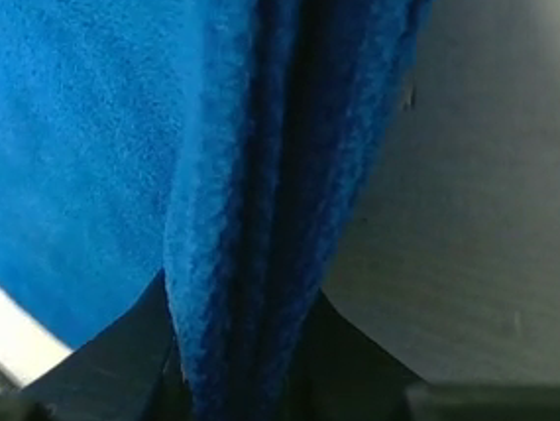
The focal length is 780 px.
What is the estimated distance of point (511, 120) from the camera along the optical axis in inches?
3.57

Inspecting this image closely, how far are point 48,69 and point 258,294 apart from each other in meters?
0.084

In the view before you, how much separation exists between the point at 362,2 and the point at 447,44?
0.017m

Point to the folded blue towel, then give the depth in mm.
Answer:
[67,81], 147 mm

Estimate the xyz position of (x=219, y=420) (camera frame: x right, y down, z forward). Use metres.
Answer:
(-0.007, 0.023, 0.088)

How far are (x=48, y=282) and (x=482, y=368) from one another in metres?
0.151

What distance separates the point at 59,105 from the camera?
0.510 feet

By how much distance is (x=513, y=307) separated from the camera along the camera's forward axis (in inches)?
4.29

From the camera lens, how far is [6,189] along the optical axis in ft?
0.698

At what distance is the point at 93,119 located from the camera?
0.484 ft

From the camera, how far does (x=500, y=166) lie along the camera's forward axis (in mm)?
96

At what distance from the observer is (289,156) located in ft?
0.284

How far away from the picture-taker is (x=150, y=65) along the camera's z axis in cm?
12.2

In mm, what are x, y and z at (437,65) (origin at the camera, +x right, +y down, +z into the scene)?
(19, -18, 94)

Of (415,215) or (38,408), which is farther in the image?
(415,215)

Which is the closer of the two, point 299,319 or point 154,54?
point 299,319

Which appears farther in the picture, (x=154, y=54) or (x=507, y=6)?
(x=154, y=54)

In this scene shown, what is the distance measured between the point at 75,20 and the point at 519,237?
0.264ft
